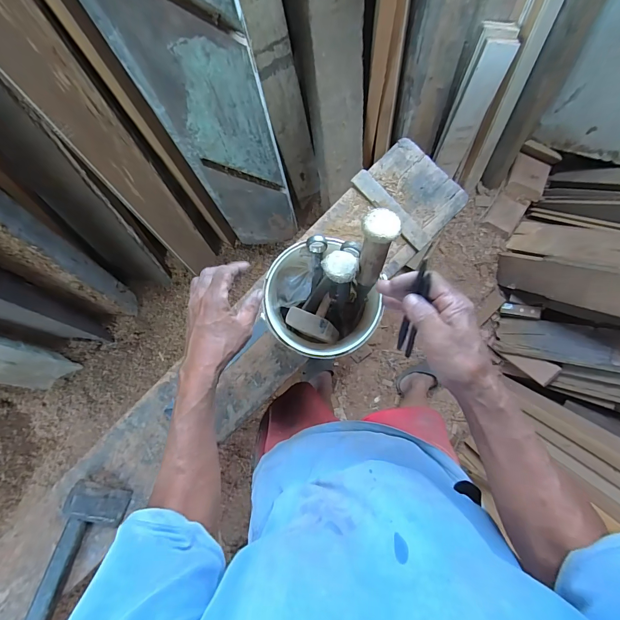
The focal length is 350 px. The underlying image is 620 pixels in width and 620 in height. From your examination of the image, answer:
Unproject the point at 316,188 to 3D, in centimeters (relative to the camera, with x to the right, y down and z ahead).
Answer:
(2.0, -37.8, 107.4)

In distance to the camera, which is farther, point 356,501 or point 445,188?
point 445,188

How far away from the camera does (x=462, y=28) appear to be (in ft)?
2.445

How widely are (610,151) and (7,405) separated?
191.1cm

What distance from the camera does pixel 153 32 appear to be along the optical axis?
1.623ft

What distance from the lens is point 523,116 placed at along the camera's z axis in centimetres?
95.7

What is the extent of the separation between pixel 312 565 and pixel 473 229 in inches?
45.23

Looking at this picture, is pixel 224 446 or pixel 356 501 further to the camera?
pixel 224 446

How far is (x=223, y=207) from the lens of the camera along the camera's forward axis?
0.940m

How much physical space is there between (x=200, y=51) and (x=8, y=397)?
1.096m

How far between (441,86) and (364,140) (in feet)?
0.711

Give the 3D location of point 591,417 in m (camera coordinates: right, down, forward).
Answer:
(0.844, 0.321, 1.036)

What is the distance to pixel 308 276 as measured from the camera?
1.817ft

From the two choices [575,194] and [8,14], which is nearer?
[8,14]

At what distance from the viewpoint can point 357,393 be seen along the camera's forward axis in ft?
4.177

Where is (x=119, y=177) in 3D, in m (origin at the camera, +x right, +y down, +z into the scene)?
(-0.399, -0.278, 0.724)

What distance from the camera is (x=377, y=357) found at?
1.259m

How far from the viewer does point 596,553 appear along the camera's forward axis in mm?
296

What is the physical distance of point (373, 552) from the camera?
0.286 m

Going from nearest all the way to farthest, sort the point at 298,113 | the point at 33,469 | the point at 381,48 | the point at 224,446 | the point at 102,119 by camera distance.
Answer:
1. the point at 102,119
2. the point at 381,48
3. the point at 298,113
4. the point at 33,469
5. the point at 224,446

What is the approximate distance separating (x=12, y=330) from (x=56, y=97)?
1.953ft

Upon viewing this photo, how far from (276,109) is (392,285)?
64.9 centimetres

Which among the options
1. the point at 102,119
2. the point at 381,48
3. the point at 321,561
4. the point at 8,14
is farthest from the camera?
the point at 381,48
